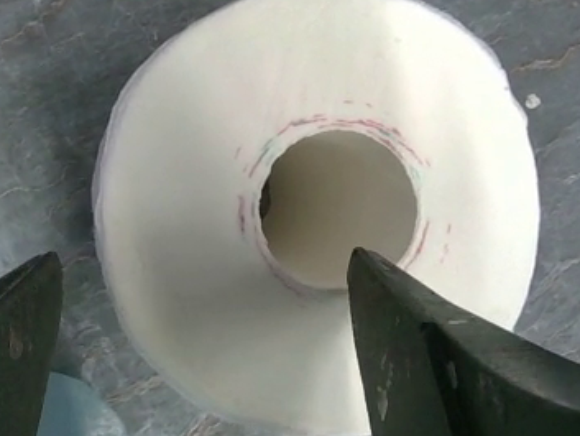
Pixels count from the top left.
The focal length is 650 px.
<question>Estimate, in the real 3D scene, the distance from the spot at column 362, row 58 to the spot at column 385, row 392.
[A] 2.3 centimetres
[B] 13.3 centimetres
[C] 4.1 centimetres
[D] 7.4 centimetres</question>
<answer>D</answer>
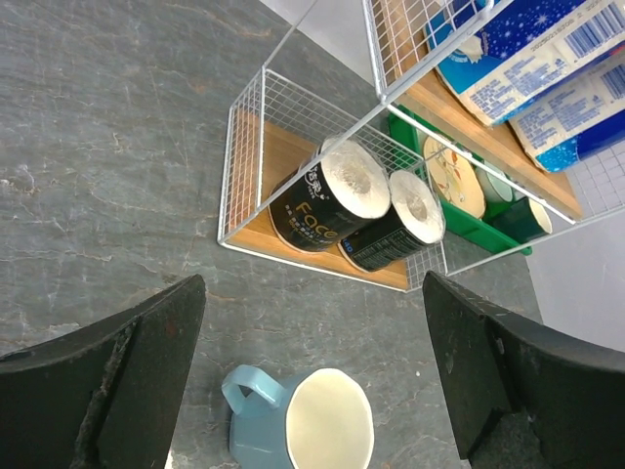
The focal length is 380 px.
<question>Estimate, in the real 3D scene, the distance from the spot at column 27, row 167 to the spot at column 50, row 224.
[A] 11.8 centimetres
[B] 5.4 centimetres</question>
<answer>B</answer>
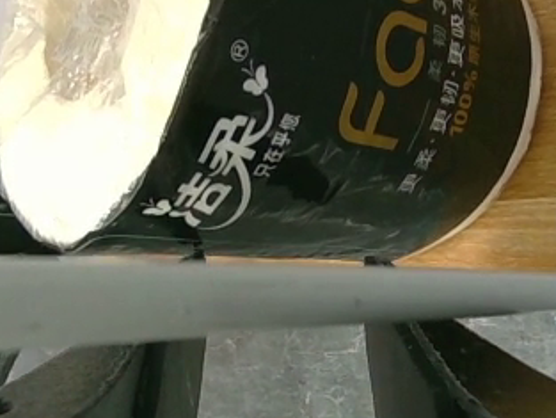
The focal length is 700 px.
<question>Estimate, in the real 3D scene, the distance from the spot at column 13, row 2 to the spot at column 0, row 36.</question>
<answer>0.9 centimetres</answer>
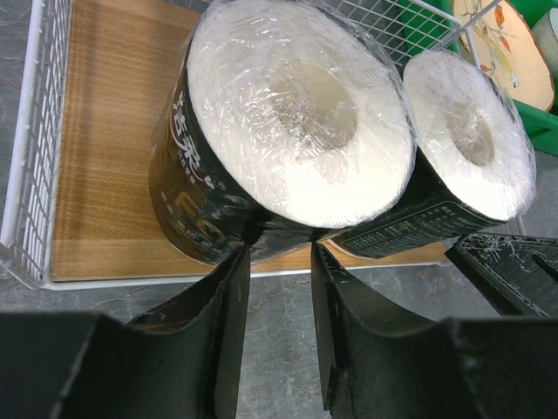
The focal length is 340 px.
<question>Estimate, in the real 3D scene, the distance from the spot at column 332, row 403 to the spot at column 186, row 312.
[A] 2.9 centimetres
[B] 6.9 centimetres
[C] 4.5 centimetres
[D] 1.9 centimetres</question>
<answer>C</answer>
